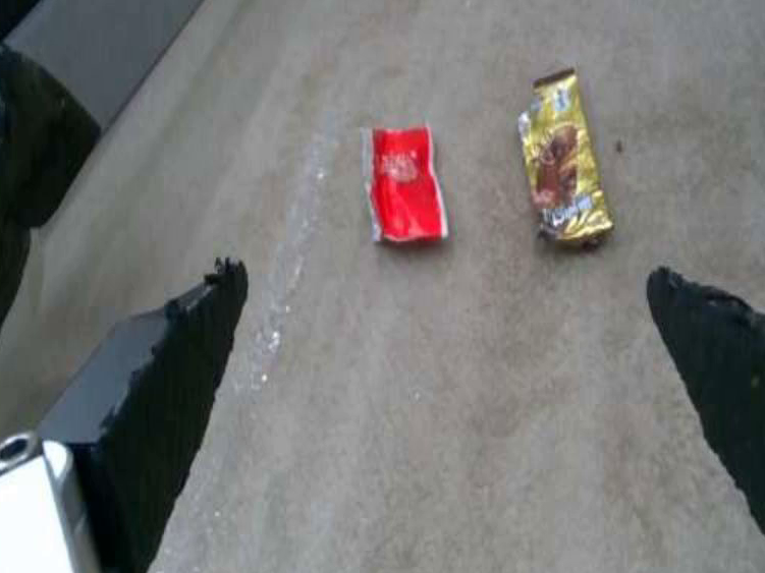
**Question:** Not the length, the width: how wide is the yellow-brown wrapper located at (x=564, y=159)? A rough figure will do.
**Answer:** 3 inches.

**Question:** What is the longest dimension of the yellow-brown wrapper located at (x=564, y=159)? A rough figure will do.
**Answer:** 8 inches.

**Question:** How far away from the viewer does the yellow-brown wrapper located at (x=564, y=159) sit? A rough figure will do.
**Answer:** 22 inches.

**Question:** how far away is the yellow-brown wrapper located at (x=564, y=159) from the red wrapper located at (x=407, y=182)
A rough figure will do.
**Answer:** 7 inches.

